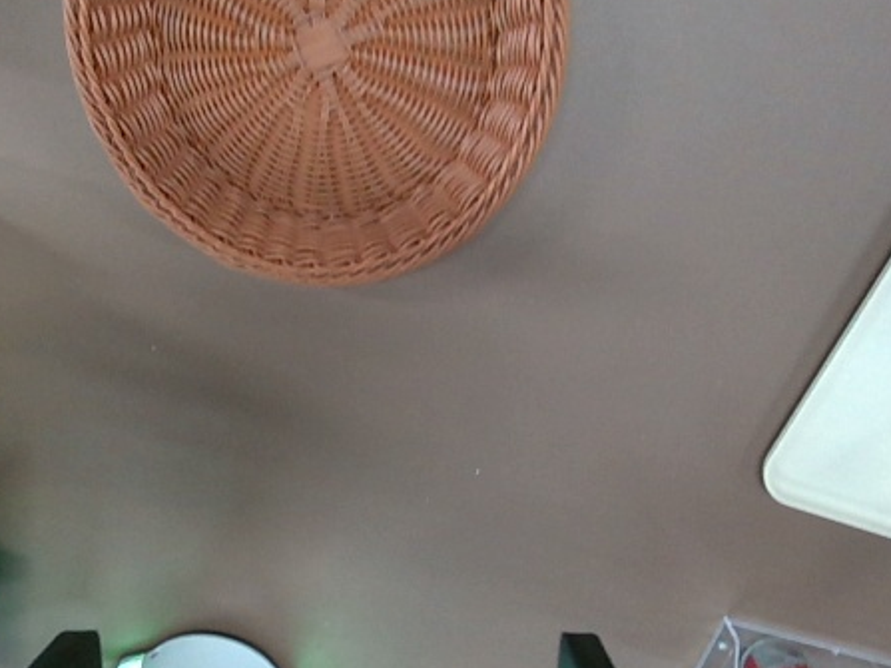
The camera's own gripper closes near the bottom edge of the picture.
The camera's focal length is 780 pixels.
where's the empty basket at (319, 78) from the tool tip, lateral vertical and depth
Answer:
left 3 centimeters, up 20 centimeters and forward 38 centimeters
